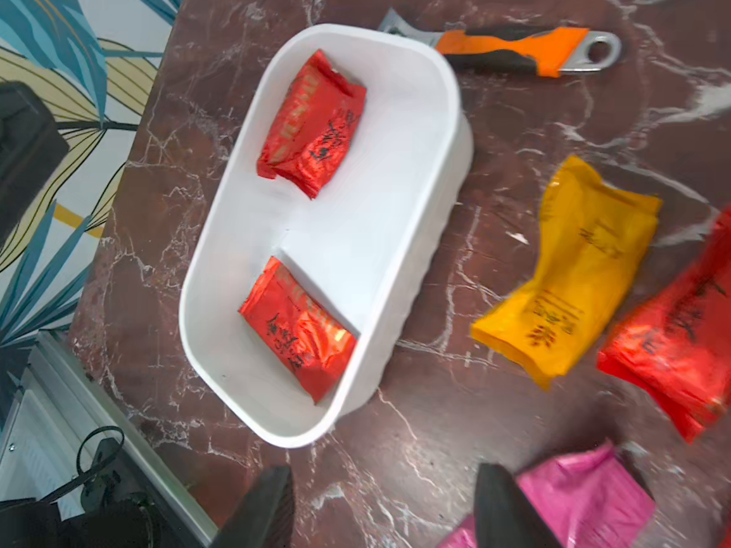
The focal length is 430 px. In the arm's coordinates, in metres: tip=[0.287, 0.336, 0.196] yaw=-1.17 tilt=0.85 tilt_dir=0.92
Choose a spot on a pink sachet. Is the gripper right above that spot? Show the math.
Pink sachet: pixel (583, 492)
Spot straight below the gripper: (535, 407)
Error right in the image ≈ 0.027 m
Error up in the image ≈ -0.029 m
Image right, in the arm's axes = (cos(yaw), sin(yaw)) = (cos(-1.17), sin(-1.17)) = (0.390, -0.921)
Image up, in the arm's axes = (-sin(yaw), cos(yaw)) = (0.921, 0.390)
Move = error right · image right + error up · image up = 0.027 · (0.390, -0.921) + (-0.029) · (0.921, 0.390) = (-0.016, -0.036) m
New position = tip + move = (0.287, 0.336) + (-0.016, -0.036) = (0.271, 0.300) m
Length of the move = √((-0.016)² + (-0.036)²) = 0.039 m
Lined up (within 0.02 m)? 0.039 ≥ 0.02, so no
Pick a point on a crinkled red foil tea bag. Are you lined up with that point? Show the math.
Crinkled red foil tea bag: pixel (292, 323)
Spot straight below the gripper: (535, 407)
Error right in the image ≈ -0.172 m
Error up in the image ≈ 0.050 m
Image right, in the arm's axes = (cos(yaw), sin(yaw)) = (cos(-1.17), sin(-1.17)) = (0.390, -0.921)
Image up, in the arm's axes = (-sin(yaw), cos(yaw)) = (0.921, 0.390)
Move = error right · image right + error up · image up = -0.172 · (0.390, -0.921) + 0.050 · (0.921, 0.390) = (-0.021, 0.178) m
New position = tip + move = (0.287, 0.336) + (-0.021, 0.178) = (0.266, 0.514) m
Length of the move = √((-0.021)² + 0.178²) = 0.179 m
Lined up (within 0.02 m)? 0.179 ≥ 0.02, so no
